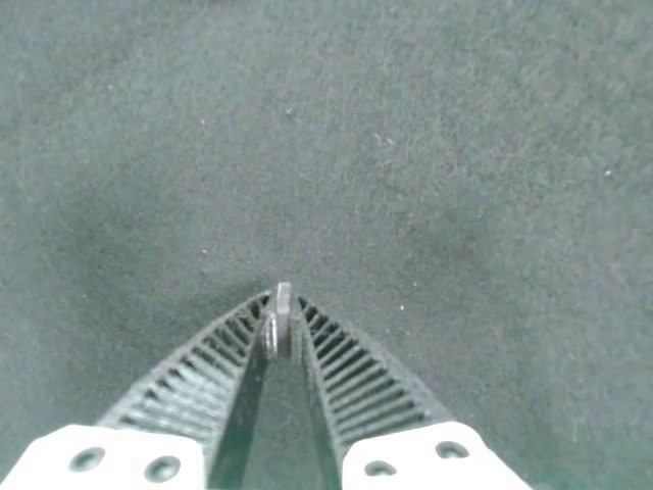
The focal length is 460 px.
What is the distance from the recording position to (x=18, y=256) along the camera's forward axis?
165 millimetres

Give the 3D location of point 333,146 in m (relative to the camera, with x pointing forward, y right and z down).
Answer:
(0.142, 0.002, -0.032)

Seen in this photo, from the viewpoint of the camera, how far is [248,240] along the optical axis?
144 mm

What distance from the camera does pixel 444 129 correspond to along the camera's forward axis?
0.14 metres

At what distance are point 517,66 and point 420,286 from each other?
0.222 ft

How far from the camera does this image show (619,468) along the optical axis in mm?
124

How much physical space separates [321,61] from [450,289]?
0.08m

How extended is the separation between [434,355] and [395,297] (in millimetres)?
20

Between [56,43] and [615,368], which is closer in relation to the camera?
[615,368]

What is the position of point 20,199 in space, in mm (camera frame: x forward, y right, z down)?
(166, -110, -18)

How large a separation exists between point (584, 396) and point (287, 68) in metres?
0.13

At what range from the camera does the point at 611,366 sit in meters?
0.12

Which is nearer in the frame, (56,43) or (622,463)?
(622,463)

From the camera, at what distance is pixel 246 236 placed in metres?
0.14

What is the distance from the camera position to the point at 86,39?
0.542 feet

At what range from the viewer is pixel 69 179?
0.17 meters

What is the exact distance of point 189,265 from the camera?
0.15 metres

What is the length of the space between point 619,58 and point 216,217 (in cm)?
12.4

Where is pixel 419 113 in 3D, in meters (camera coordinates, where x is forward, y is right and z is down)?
(0.136, 0.027, -0.040)

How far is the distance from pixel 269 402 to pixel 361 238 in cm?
6.0
